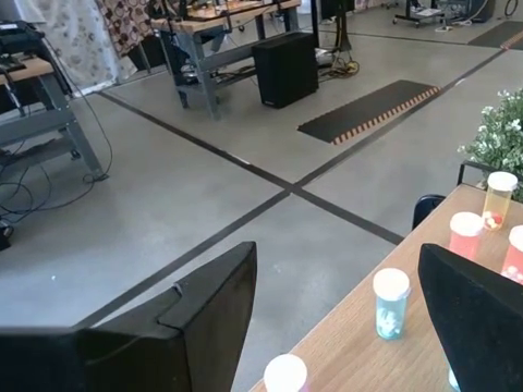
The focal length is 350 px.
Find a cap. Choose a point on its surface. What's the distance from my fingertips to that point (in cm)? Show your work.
Where the fingertips would meet: pixel (345, 260), depth ~ 11.0 cm
Cap: pixel (391, 281), depth ~ 27.4 cm
Ahead = object depth - fingertip depth = 27.4 - 11.0 = 16.4 cm
Right of the fingertips ~ 5.1 cm
Down from the fingertips ~ 4.5 cm
Distance = sqrt(ahead**2 + right**2 + down**2) = sqrt(16.4**2 + 5.1**2 + 4.5**2) = 17.8 cm
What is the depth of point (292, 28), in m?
3.73
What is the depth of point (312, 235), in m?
1.87
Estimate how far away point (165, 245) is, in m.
1.91
